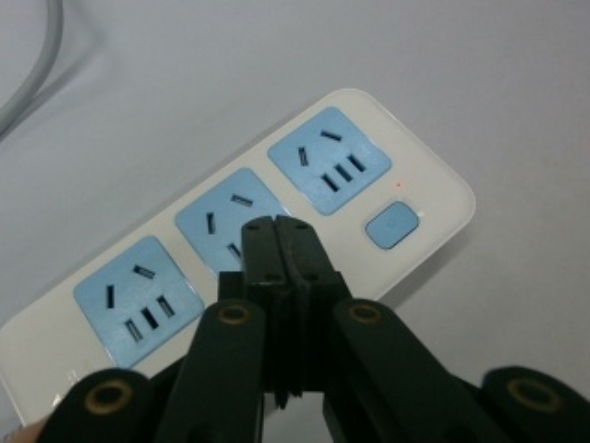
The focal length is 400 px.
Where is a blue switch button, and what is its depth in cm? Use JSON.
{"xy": [391, 226], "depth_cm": 13.8}
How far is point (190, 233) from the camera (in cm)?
14.1
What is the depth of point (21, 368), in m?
0.129
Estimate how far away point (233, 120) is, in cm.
19.3
